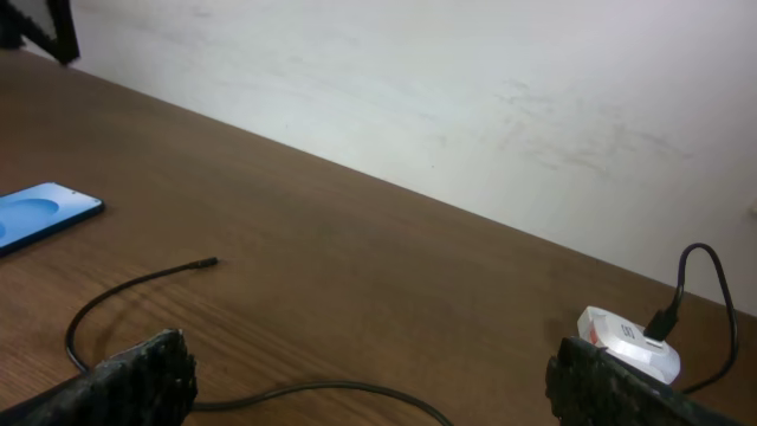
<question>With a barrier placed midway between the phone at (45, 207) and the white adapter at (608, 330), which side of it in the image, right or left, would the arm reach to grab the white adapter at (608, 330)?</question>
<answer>right</answer>
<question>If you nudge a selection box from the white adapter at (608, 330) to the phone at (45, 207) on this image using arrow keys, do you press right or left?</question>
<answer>left</answer>
